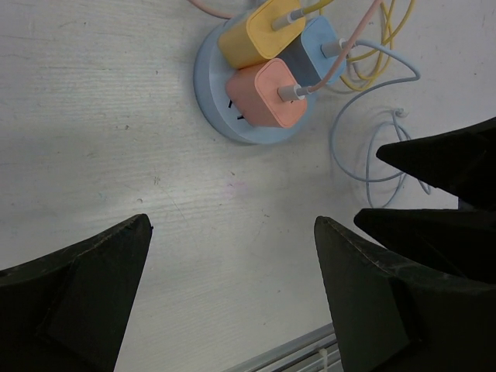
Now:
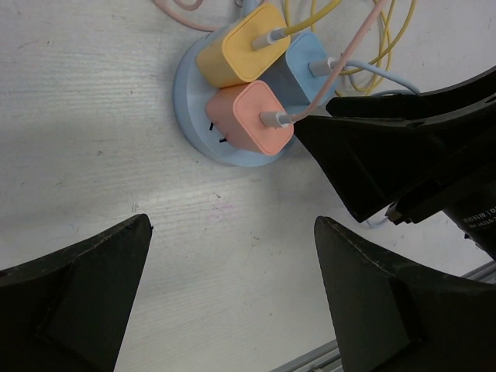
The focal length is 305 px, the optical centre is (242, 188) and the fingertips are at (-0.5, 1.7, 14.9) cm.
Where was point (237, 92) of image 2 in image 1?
[257, 69]
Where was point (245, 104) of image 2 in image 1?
[265, 79]
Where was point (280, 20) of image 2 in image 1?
[297, 3]
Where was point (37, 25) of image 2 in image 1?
[76, 7]
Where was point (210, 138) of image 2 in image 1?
[229, 115]
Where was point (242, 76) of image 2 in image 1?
[263, 53]
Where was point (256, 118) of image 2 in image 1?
[274, 92]
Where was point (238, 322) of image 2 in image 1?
[249, 297]
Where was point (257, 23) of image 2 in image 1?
[277, 6]
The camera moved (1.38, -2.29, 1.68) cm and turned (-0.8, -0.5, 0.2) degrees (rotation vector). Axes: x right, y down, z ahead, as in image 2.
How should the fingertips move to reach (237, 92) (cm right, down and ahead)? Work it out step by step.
Same point in image 1: (257, 69)
Lens distortion: small
Corrected for the turn = (257, 69) rotated by (0.8, 0.5, -0.2) degrees = (259, 64)
Parallax in y = 64 - 92 = -28 px
Pixels from centre = 64 - 188 = -124 px
Depth = (focal length × move down - pixels from centre × move ahead) / parallax = (305 × (-2.29) - (-124) × 1.68) / (-28) = (-698.45 - (-208.32)) / (-28) = -490.13 / (-28) = 17.5 cm
Right of the camera = (x - centre x) × depth / focal length = (237 - 242) × 17.5 / 305 = -0.3 cm
Down from the camera = (y - centre y) × depth / focal length = (92 - 188) × 17.5 / 305 = -5.5 cm
From the fingertips = (right, down, depth) - fingertips = (-0.3, -5.5, 17.5) - (-0.5, 1.7, 14.9) = (0.2, -7.2, 2.6) cm
Between the fingers? no
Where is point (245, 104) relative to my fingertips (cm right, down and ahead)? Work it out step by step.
Same point in image 1: (265, 79)
Lens distortion: small
Corrected for the turn = (265, 79) rotated by (0.8, 0.5, -0.2) degrees = (267, 74)
Parallax in y = 74 - 104 = -30 px
Pixels from centre = 74 - 188 = -114 px
Depth = (focal length × move down - pixels from centre × move ahead) / parallax = (305 × (-2.29) - (-114) × 1.68) / (-30) = (-698.45 - (-191.52)) / (-30) = -506.93 / (-30) = 16.9 cm
Right of the camera = (x - centre x) × depth / focal length = (245 - 242) × 16.9 / 305 = 0.2 cm
Down from the camera = (y - centre y) × depth / focal length = (104 - 188) × 16.9 / 305 = -4.7 cm
From the fingertips = (right, down, depth) - fingertips = (0.2, -4.7, 16.9) - (-0.5, 1.7, 14.9) = (0.7, -6.4, 2.0) cm
Between the fingers? no
